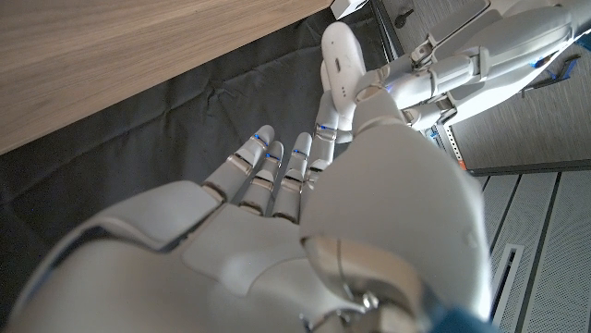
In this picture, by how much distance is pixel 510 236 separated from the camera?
130.9cm

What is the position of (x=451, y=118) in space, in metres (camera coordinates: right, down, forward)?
(0.146, -0.049, 0.198)

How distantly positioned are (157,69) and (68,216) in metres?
0.289

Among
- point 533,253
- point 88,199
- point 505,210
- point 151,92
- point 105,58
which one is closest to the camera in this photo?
point 105,58

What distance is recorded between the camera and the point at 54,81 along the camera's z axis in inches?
10.79

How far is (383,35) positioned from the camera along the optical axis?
886 millimetres

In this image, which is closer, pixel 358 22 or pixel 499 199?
pixel 358 22

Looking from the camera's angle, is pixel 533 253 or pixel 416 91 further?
pixel 533 253

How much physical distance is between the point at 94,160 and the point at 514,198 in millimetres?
2251

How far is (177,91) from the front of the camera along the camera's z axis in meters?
0.457

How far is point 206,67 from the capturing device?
49.0 centimetres

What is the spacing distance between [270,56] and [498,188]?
1992mm

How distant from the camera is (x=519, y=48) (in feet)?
0.474

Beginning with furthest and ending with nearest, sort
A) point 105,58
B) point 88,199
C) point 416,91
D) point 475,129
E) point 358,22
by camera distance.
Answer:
point 475,129 > point 358,22 > point 88,199 > point 105,58 > point 416,91

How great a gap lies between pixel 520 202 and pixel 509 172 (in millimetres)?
337

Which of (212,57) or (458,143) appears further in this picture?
(458,143)

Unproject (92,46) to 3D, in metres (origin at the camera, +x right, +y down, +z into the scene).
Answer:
(-0.266, -0.151, 0.264)

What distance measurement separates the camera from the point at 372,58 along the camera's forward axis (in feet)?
2.743

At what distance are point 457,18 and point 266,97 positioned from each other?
45.7cm

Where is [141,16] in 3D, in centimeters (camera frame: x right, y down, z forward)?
(-20.8, -19.2, 27.1)

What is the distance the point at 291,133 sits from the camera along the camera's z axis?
612 mm

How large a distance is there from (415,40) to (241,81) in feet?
5.848

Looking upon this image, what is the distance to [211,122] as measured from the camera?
49.3 centimetres
